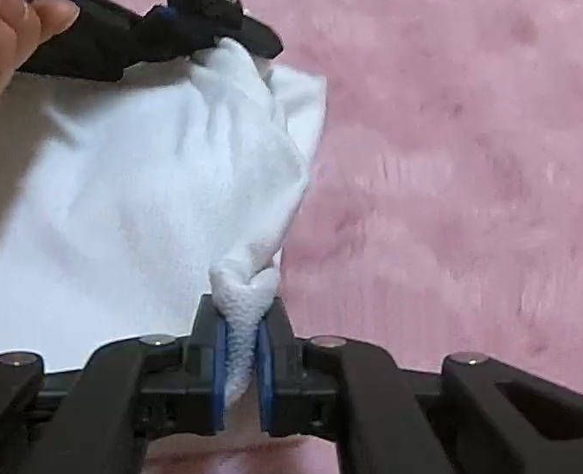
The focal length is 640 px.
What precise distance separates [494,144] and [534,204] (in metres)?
0.043

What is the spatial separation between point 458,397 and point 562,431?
1.6 cm

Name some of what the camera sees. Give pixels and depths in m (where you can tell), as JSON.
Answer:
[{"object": "pink furry bedspread", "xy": [534, 143], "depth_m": 0.265}, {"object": "white fleecy garment", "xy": [23, 228]}]

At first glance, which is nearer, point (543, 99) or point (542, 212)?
point (542, 212)

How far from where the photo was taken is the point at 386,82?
312 millimetres

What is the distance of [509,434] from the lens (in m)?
0.074

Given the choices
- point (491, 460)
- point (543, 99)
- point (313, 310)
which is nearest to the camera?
point (491, 460)

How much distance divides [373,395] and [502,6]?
1.153 ft

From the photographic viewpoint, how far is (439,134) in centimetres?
27.5

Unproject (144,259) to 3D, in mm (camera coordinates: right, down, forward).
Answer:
(-42, 7, 182)

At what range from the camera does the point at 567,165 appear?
0.252 m

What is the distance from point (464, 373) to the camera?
0.302 ft

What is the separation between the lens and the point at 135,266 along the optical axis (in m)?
0.182

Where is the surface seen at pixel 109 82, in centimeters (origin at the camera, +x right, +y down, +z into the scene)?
(-7.7, -6.5, 26.0)

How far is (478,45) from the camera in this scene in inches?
13.29

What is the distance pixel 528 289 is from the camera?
20.1 cm

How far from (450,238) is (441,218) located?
0.040ft

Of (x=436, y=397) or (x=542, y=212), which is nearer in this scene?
(x=436, y=397)
